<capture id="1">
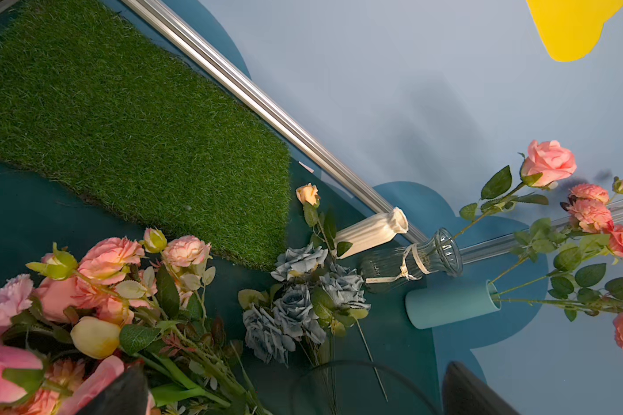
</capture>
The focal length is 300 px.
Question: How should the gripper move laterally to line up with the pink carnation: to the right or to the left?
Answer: Left

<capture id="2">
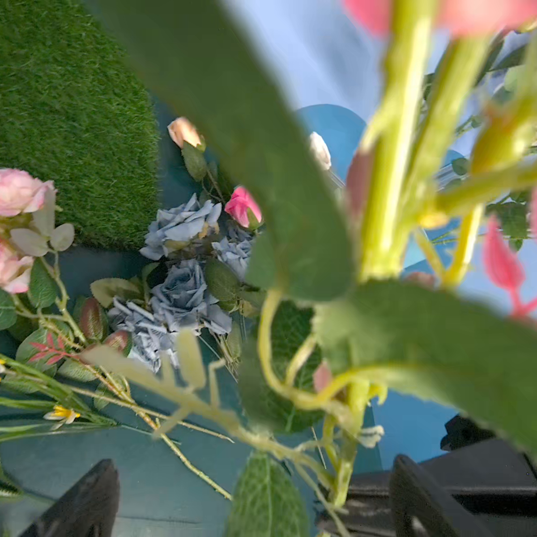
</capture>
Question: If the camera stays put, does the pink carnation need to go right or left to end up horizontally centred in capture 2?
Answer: Right

